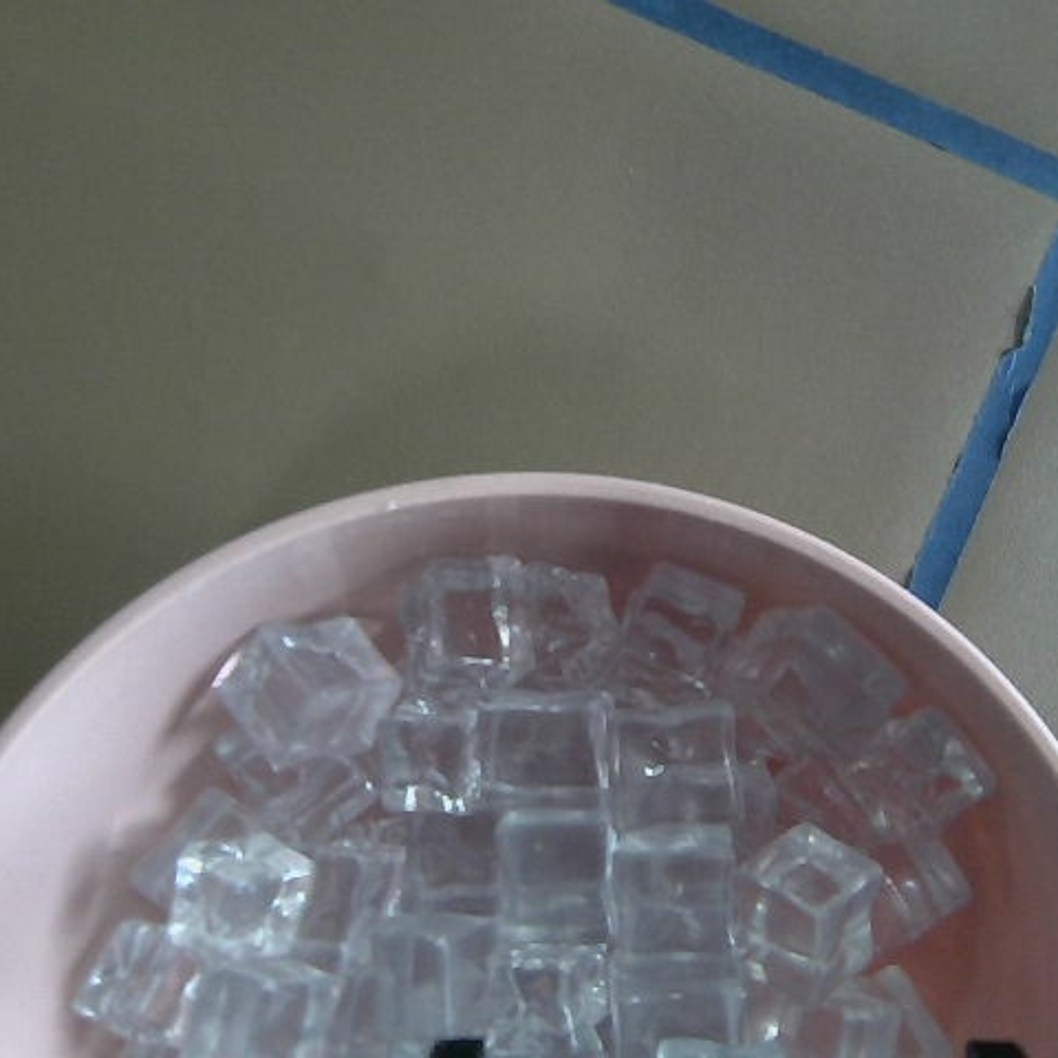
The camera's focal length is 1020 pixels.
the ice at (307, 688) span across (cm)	2.8
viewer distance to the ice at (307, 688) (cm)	19.3
